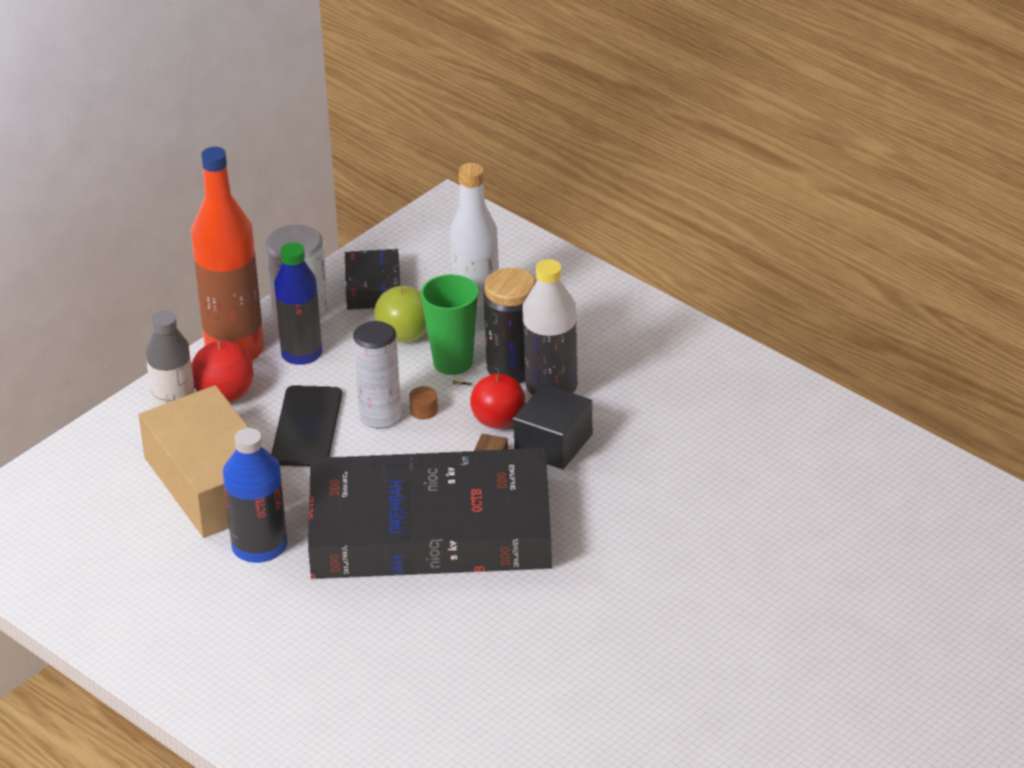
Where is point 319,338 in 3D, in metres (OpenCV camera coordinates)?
(-0.243, -0.057, 4.032)

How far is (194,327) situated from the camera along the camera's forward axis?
4.459 metres

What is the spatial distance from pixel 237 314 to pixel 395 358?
9.30 inches

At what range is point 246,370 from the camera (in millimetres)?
3951

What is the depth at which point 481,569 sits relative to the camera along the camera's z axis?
3727 mm

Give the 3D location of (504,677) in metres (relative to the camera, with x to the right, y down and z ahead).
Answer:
(-0.008, 0.330, 3.595)

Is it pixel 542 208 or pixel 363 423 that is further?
pixel 542 208

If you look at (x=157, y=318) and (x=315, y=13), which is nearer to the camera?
(x=157, y=318)

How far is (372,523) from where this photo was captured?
3727 mm

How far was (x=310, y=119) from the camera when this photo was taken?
445.7cm

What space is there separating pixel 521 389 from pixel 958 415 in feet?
3.922

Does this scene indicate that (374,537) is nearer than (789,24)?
Yes

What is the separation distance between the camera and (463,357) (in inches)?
157.34

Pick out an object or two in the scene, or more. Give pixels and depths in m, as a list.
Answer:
- bottle [254,500]: 3.692 m

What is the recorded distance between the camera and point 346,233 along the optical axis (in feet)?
17.406

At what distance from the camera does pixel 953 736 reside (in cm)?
350.3

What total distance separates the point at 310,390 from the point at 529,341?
0.291 meters

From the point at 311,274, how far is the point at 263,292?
576 mm
